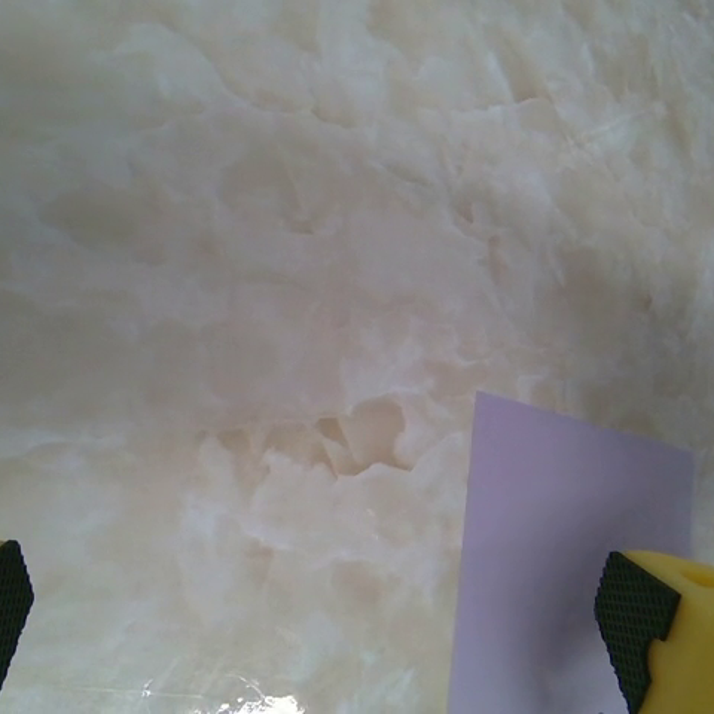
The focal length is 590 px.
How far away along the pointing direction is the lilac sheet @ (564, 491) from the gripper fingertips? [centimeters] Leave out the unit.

15.1

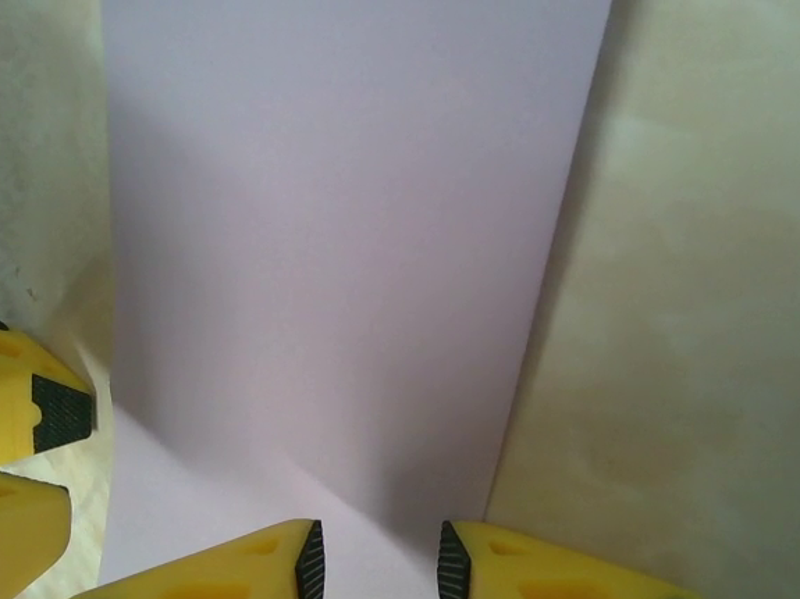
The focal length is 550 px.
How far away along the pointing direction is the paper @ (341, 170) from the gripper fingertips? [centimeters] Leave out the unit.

2.5

